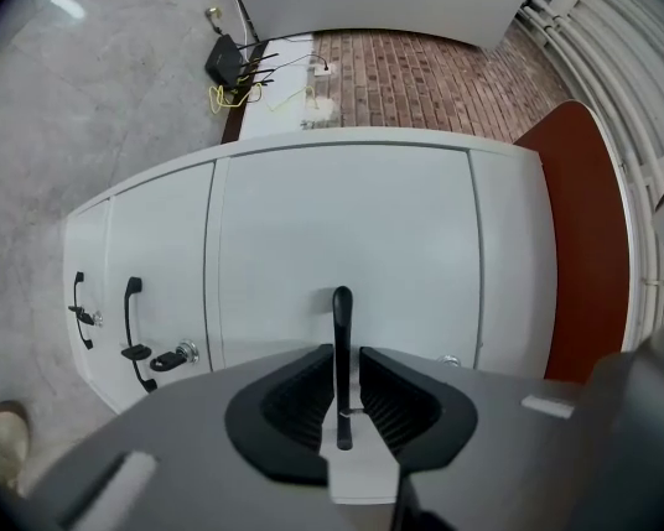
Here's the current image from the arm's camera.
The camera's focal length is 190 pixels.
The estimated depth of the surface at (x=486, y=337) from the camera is 101 millimeters.
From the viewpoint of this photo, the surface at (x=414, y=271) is 110 millimeters away.
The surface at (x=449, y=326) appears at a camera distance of 101 millimeters.
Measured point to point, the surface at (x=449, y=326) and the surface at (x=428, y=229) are 63 millimeters apart.
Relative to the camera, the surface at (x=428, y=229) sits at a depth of 110 millimeters.
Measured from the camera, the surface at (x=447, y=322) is 101 millimeters away.
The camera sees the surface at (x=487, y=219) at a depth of 103 millimeters.
